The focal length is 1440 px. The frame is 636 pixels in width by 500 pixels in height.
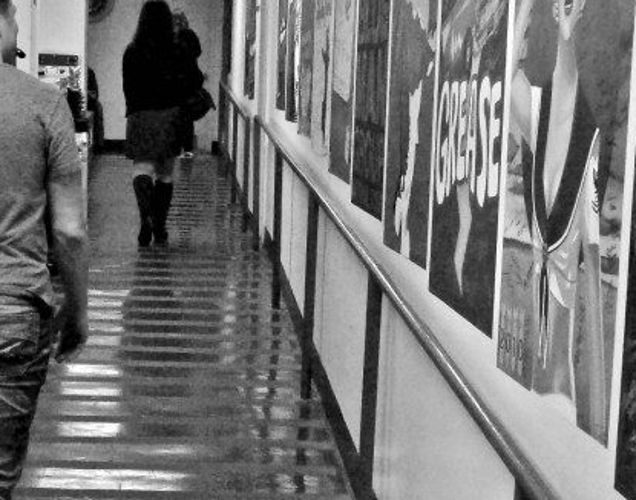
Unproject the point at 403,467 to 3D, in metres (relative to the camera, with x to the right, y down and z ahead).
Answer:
(0.20, 0.51, 3.40)

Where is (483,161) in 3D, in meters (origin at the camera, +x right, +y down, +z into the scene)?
(0.30, -0.16, 2.61)

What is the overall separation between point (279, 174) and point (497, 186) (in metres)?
5.00

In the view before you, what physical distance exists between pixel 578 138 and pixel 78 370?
4006 mm

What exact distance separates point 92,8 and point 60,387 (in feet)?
49.0

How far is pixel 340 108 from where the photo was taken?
16.1 feet

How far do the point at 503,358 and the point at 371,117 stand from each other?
176cm

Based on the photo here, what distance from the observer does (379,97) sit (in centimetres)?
393

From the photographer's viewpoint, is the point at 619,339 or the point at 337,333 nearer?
the point at 619,339

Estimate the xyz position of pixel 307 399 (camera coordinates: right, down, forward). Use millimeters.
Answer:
(-40, 556, 5346)

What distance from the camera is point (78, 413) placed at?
5.01 meters

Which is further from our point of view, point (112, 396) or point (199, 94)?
point (199, 94)

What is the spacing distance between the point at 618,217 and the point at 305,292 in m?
3.94

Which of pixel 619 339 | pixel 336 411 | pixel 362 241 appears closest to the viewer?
pixel 619 339

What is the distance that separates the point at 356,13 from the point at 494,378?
2.26 meters

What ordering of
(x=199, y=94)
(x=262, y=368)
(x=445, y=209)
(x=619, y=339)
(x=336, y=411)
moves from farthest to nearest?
1. (x=199, y=94)
2. (x=262, y=368)
3. (x=336, y=411)
4. (x=445, y=209)
5. (x=619, y=339)

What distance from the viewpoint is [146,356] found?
5967 mm

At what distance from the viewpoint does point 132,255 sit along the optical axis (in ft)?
29.4

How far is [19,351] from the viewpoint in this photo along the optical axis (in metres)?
2.54

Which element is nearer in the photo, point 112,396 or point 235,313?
point 112,396

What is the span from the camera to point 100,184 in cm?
1390

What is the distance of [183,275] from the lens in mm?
8243

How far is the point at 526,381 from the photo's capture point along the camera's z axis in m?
2.23
